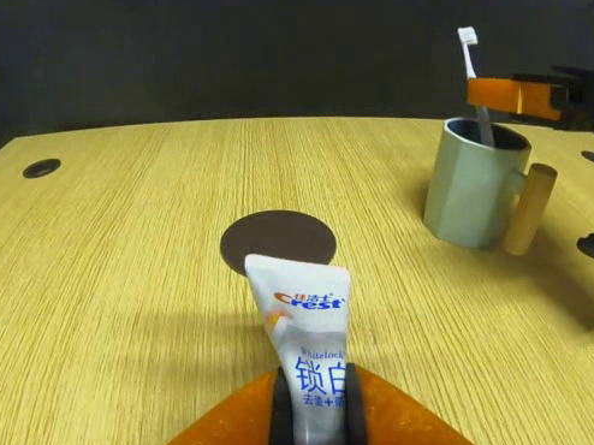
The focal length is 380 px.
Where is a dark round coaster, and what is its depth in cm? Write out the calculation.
Pixel: (275, 233)
Opposite edges: (220, 246), (332, 232)
Apparent span = √((332 − 220)² + (246 − 232)²) = 113 px
Real span ≈ 10.3 cm
Depth = focal length × real span ÷ apparent span = 380 × 10.3 ÷ 113 = 34.6 cm
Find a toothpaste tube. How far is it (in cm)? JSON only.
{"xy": [297, 288], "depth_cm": 14.9}
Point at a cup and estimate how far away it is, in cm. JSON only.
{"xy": [474, 212], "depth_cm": 31.6}
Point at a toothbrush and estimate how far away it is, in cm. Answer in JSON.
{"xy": [485, 125], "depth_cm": 28.7}
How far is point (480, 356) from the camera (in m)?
0.232
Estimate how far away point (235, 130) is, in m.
0.568
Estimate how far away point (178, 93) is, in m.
0.559
